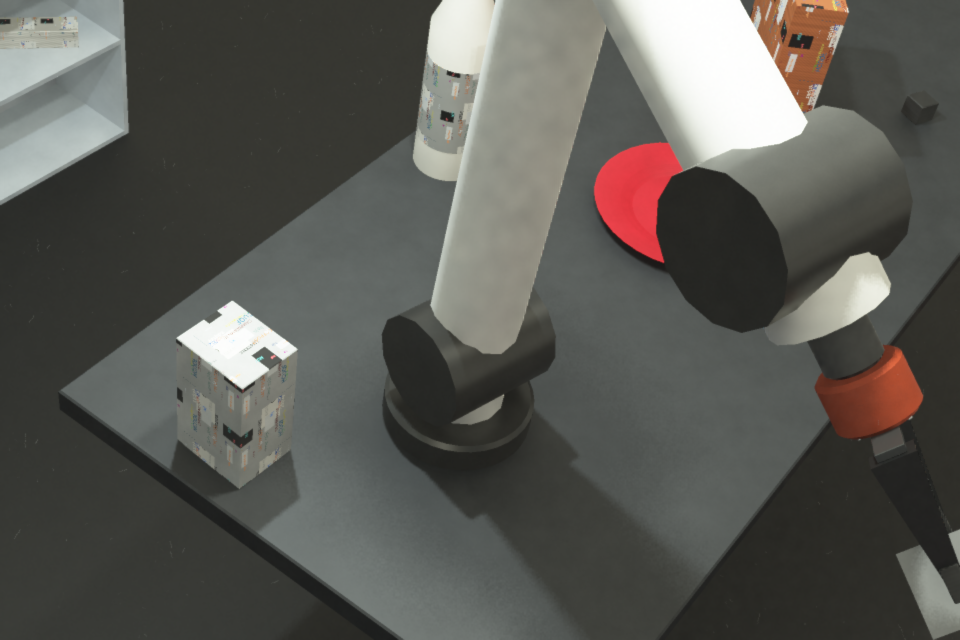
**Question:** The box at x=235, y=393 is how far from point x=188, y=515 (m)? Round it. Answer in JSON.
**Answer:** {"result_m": 1.0}

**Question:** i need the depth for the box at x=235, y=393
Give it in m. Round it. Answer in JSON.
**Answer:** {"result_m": 1.3}

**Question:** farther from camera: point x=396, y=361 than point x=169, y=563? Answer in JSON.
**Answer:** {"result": false}

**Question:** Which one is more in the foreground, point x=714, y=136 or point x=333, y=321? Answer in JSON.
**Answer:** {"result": "point x=714, y=136"}

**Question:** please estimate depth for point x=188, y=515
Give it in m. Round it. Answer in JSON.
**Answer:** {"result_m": 2.3}

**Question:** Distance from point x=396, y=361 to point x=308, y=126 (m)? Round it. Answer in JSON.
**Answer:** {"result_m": 1.6}

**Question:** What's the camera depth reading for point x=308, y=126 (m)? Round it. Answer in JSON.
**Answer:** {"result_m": 2.9}

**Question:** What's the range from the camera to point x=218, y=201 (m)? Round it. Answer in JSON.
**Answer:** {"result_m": 2.7}

